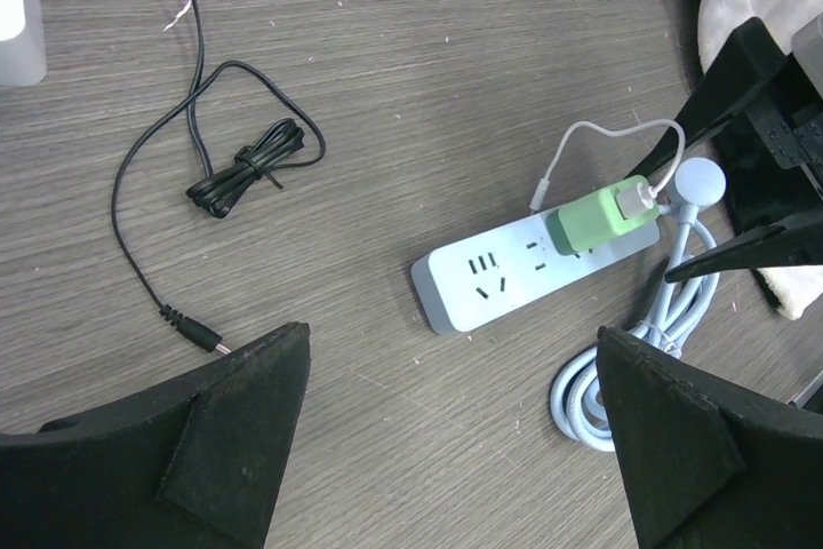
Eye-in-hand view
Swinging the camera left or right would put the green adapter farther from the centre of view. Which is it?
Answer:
left
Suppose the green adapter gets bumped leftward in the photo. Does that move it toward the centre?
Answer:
yes
